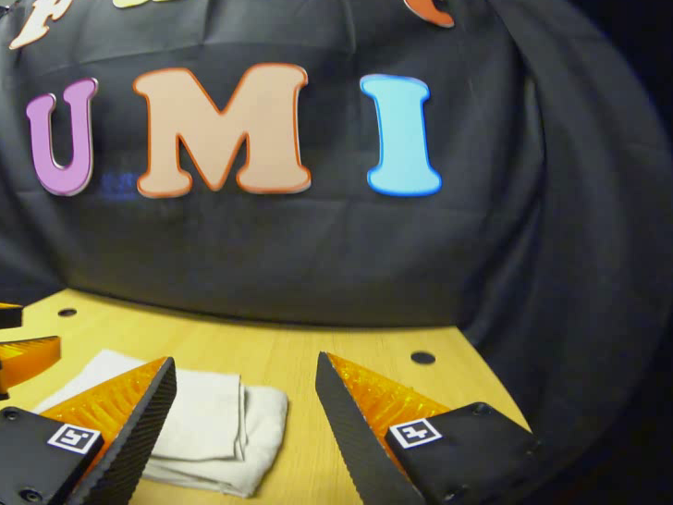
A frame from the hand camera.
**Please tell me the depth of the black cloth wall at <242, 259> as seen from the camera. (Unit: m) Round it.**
0.62 m.

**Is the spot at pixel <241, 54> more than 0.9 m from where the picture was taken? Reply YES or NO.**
NO.

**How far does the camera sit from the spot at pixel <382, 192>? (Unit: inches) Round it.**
24 in.

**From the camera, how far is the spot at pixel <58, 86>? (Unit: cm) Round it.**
38 cm.

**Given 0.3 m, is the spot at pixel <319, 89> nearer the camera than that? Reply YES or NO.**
NO.

